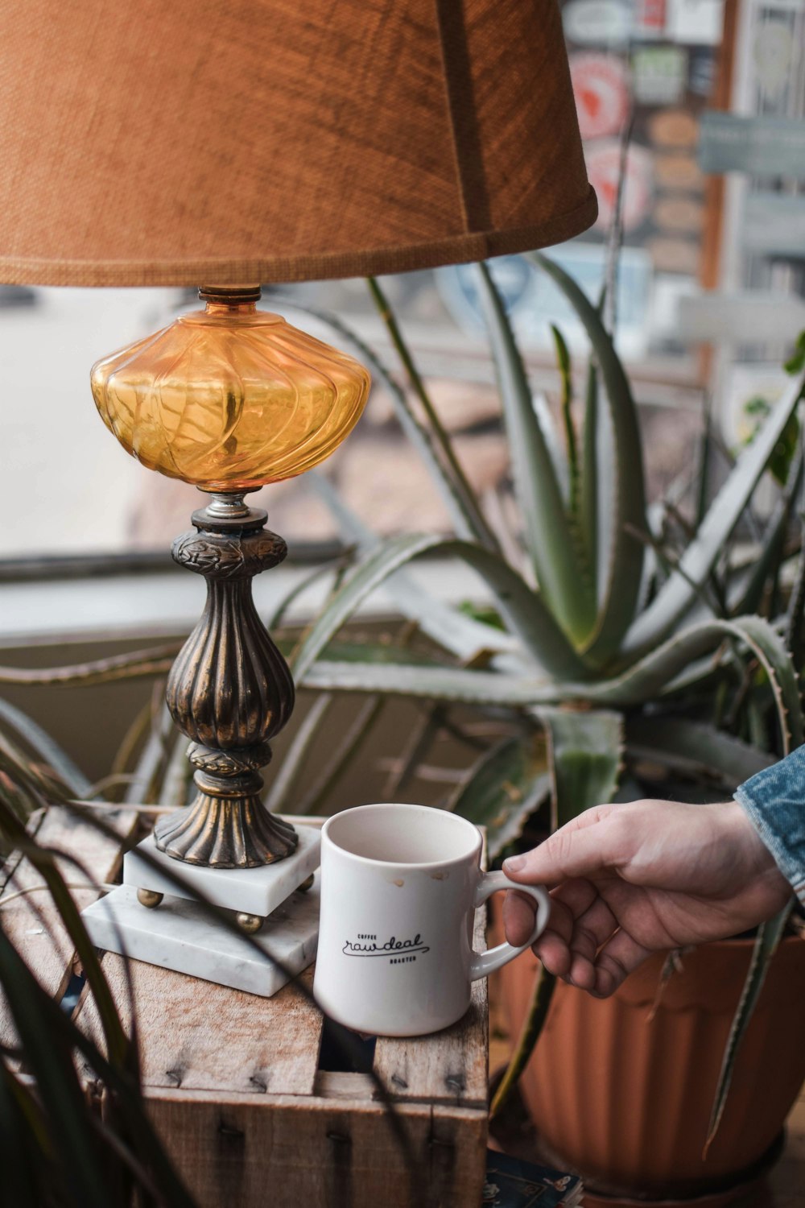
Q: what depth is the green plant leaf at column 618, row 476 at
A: 1.235 m
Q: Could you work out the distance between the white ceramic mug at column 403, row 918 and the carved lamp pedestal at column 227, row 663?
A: 0.170 m
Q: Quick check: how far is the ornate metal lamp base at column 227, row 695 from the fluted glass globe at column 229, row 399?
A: 0.161 m
